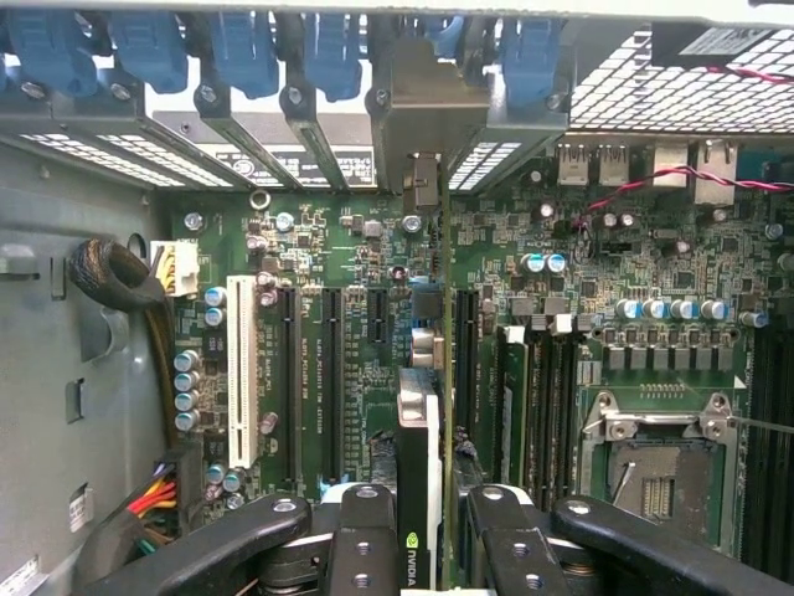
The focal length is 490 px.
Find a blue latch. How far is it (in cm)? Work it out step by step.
Position in the image: (323, 49)
Edge pixels: (305, 58), (358, 57)
Size in the image = √((358 - 305)² + (58 - 57)²) = 53 px
Real size ≈ 1.1 cm
Distance = focal length · real size / size in the image = 490 · 1.1 / 53 = 10.2 cm
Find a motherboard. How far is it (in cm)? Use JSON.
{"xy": [310, 247], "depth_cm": 22.5}
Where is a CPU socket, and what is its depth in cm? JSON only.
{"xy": [659, 458], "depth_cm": 23.3}
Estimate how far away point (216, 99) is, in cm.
11.4
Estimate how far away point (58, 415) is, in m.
0.16
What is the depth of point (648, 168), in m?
0.20
